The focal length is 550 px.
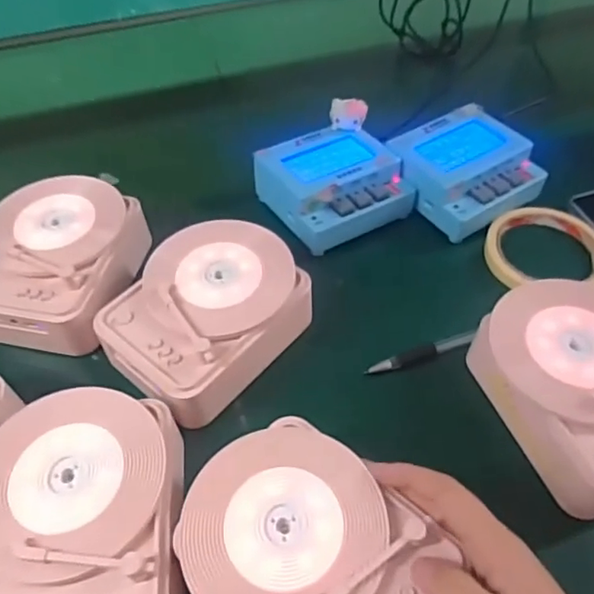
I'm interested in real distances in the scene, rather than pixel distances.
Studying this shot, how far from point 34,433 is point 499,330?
27.9cm

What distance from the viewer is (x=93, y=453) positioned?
11.76 inches

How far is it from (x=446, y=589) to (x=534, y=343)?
0.158 meters

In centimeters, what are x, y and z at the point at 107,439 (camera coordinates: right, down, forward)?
(-10.4, 7.8, 30.3)

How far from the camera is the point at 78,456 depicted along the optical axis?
297 mm

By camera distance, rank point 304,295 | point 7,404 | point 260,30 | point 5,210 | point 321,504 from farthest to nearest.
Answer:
point 260,30 > point 5,210 > point 304,295 > point 7,404 > point 321,504

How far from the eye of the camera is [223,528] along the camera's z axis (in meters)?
0.272

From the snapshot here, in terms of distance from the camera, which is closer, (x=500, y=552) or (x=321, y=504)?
(x=500, y=552)

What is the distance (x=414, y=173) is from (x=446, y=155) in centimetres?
3.3

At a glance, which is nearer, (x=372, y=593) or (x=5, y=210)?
(x=372, y=593)

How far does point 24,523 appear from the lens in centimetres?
27.5

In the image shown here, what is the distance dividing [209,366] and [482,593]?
185 mm

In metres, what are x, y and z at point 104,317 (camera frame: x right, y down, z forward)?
(-0.126, 0.014, 0.363)

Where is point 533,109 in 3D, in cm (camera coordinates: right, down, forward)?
(27.5, -21.8, 64.2)

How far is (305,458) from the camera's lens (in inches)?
11.62

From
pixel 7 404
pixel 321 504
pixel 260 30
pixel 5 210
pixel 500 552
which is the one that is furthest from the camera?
pixel 260 30

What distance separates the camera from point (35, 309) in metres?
0.370

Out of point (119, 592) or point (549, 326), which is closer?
point (119, 592)

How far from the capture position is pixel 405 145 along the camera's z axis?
46.6 cm

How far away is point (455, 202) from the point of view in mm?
442

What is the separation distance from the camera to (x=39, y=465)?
0.964 feet

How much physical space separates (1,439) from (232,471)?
13.0cm

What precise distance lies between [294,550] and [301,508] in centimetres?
2.1
